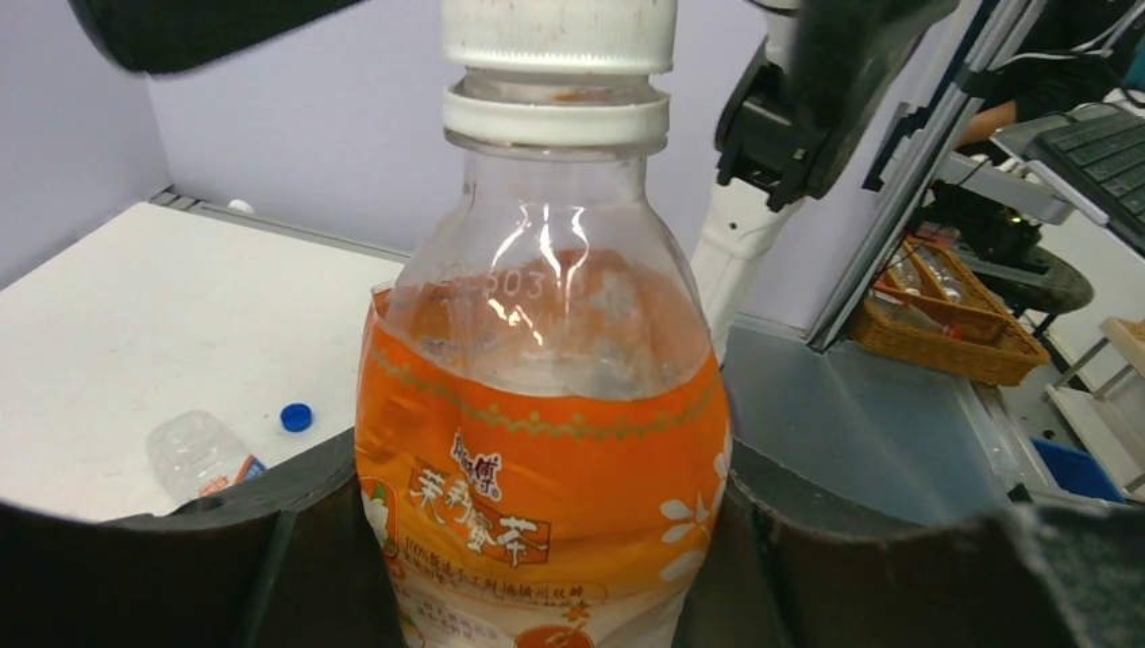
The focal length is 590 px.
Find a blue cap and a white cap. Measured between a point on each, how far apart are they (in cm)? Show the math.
Blue cap: pixel (296, 415), depth ≈ 61.1 cm
White cap: pixel (602, 37), depth ≈ 6.9 cm
Difference across the image ≈ 31.5 cm
Depth difference = 61.1 − 6.9 = 54.2 cm
Total distance = √(difference across the image² + depth difference²) = √(31.5² + 54.2²) = 62.7 cm
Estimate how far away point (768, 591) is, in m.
0.066
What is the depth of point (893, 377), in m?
0.870
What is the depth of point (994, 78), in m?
0.612
